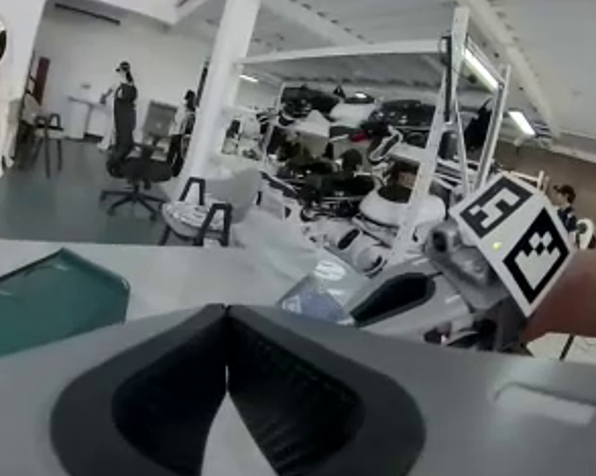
What is the direct line distance between the surface at (133, 53) and the surface at (98, 112)? Answer in m. Use a full sentence.
A string stretched from the surface at (133, 53) to the surface at (98, 112) would measure 1.23 m.
What is the direct line distance between the surface at (281, 186) and the surface at (31, 165)? Answer in m. Use a full sentence.
A string stretched from the surface at (281, 186) to the surface at (31, 165) would measure 3.14 m.
What is the direct line distance between the surface at (106, 200) and the surface at (434, 145)? Answer in m. Use a full sentence.
A string stretched from the surface at (106, 200) to the surface at (434, 145) would measure 2.94 m.
